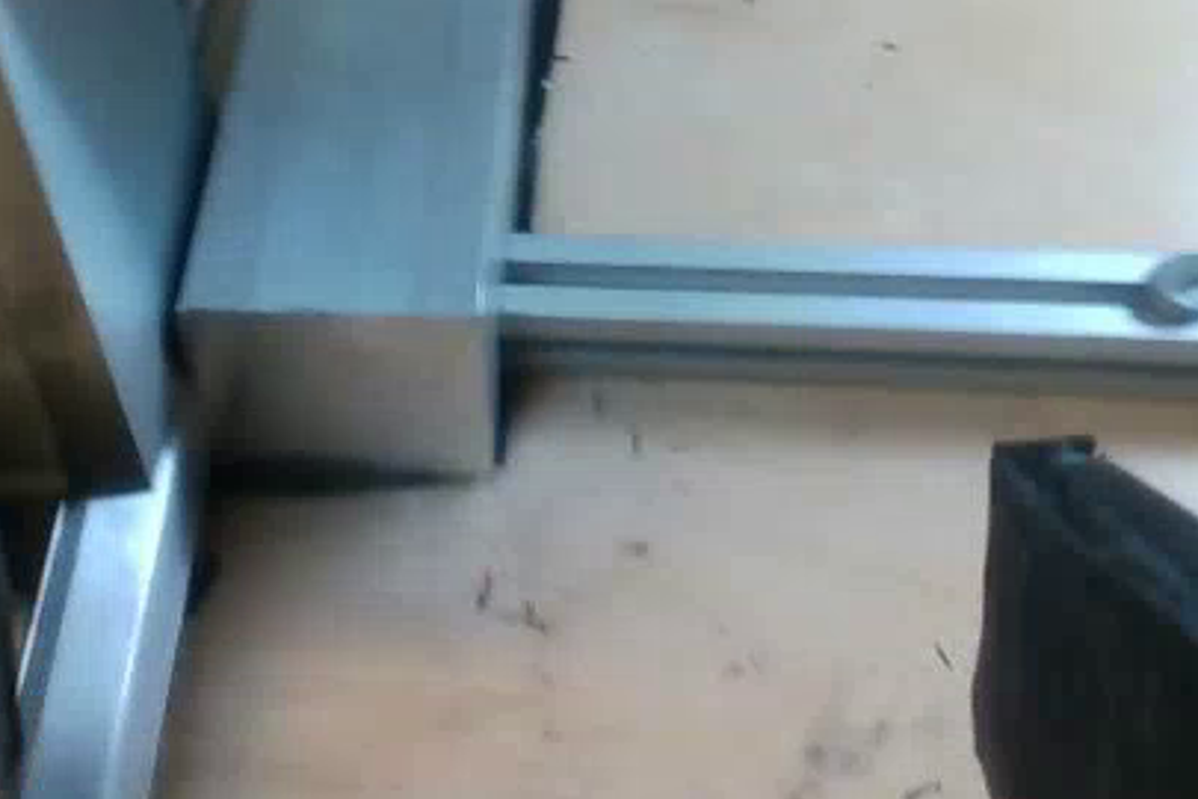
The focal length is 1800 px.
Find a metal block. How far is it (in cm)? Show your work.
Location: (353, 211)
Opposite edges: (242, 57), (522, 79)
Size in the image = sqrt((522 - 242)**2 + (79 - 57)**2) = 281 px
True size ~ 7.9 cm
Depth = focal length * true size / size in the image = 1800 * 7.9 / 281 = 50.6 cm
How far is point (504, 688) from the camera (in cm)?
47.1
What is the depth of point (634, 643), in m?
0.477
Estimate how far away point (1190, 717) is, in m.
0.085
